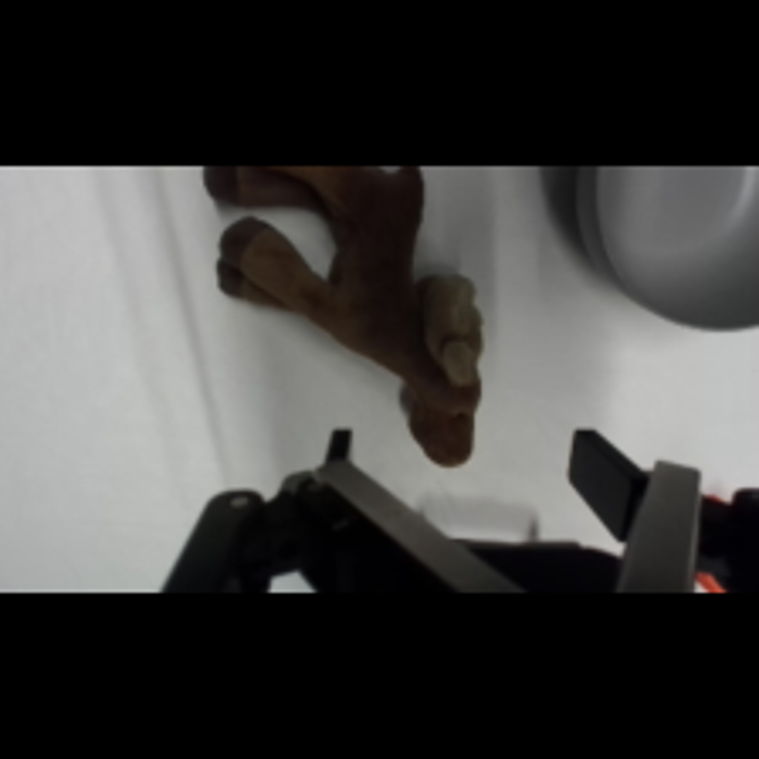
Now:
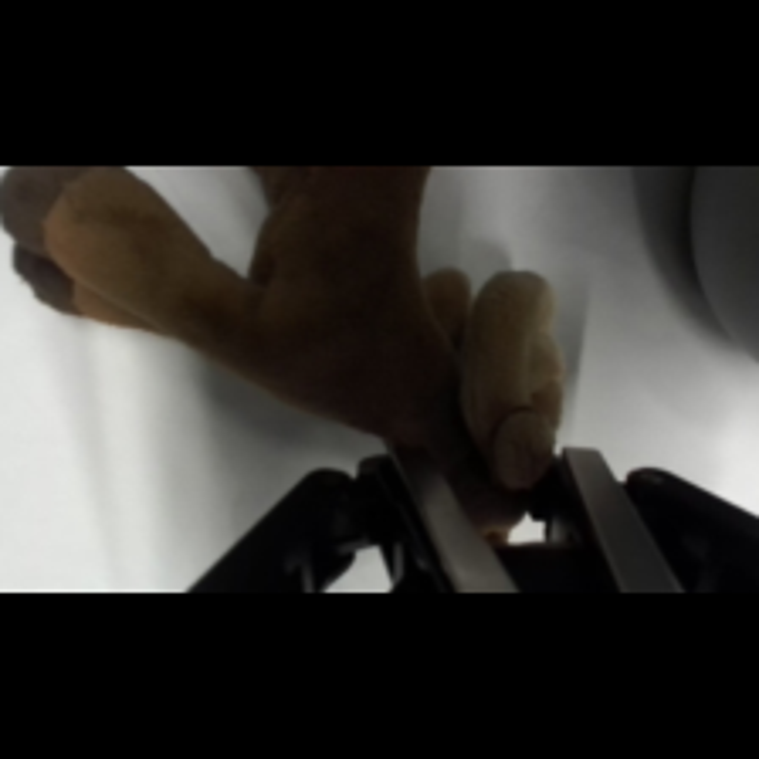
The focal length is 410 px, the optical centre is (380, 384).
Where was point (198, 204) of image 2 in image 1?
[304, 245]
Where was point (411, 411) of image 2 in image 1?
[424, 338]
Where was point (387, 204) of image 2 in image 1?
[402, 240]
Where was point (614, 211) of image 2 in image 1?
[534, 215]
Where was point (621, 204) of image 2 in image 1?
[538, 210]
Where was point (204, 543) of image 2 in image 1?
[321, 428]
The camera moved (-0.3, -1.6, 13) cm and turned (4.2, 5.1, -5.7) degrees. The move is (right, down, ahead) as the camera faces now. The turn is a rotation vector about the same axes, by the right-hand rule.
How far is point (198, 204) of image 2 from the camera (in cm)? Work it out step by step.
Match in image 1: (304, 245)
Lens distortion: small
With the camera's turn undone = (304, 245) rotated by (-4.2, -5.1, 5.7) degrees = (281, 267)
Disparity in x = 281 - 198 = 83 px
Pixels from centre = 281 - 380 = -99 px
Depth = (focal length * move right - pixels from centre * move ahead) / disparity = (410 * (-0.3) - (-99) * 13) / 83 = (-123 - (-1287)) / 83 = 1164 / 83 = 14.0 cm
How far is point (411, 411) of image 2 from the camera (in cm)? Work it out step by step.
Match in image 1: (424, 338)
Lens distortion: small
With the camera's turn undone = (424, 338) rotated by (-4.2, -5.1, 5.7) degrees = (390, 371)
Disparity in y = 371 - 411 = -40 px
Pixels from centre = 371 - 384 = -13 px
Depth = (focal length * move down - pixels from centre * move ahead) / disparity = (410 * (-1.6) - (-13) * 13) / (-40) = (-656 - (-169)) / (-40) = -487 / (-40) = 12.2 cm
